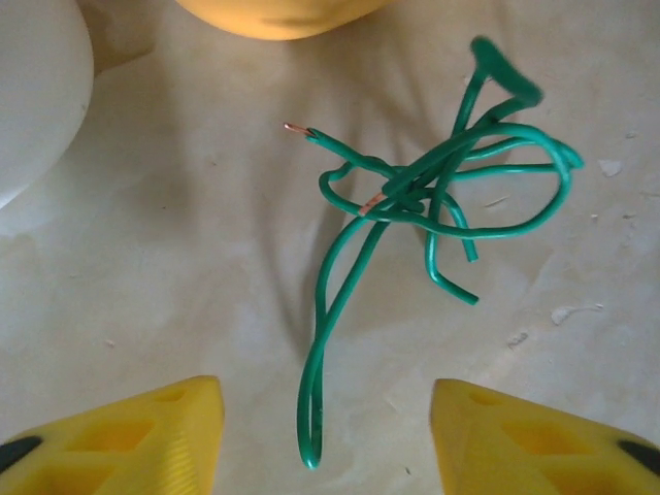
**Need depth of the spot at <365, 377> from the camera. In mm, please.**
114 millimeters.

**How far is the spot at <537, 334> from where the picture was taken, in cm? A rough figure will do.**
12 centimeters.

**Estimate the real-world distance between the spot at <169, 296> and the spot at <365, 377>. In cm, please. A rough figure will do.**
6 centimeters.

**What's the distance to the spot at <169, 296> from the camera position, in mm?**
111 millimeters.

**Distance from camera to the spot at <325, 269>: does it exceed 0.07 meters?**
Yep.

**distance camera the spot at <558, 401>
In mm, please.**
120 millimeters.

